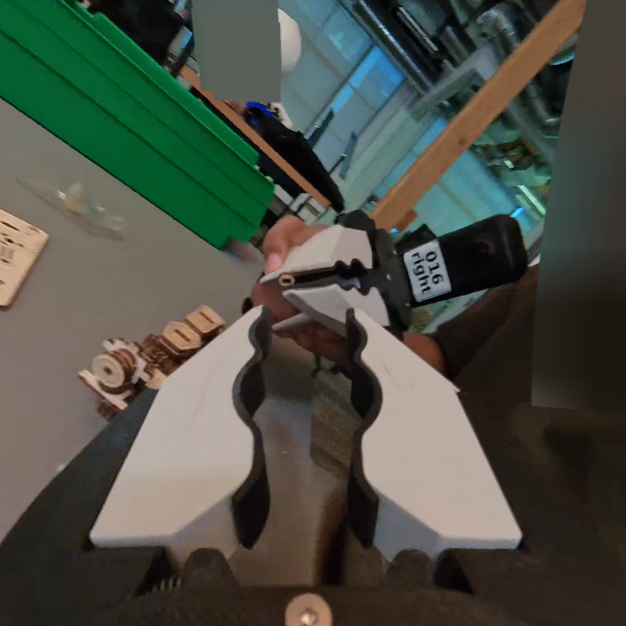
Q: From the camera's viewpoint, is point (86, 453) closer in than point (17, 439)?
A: Yes
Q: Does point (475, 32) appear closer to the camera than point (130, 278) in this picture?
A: No
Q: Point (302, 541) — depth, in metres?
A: 0.208 m
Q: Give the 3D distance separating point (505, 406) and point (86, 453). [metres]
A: 0.278 m
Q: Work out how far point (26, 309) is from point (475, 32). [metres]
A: 4.991 m
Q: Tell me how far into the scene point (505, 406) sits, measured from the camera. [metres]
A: 0.281 m
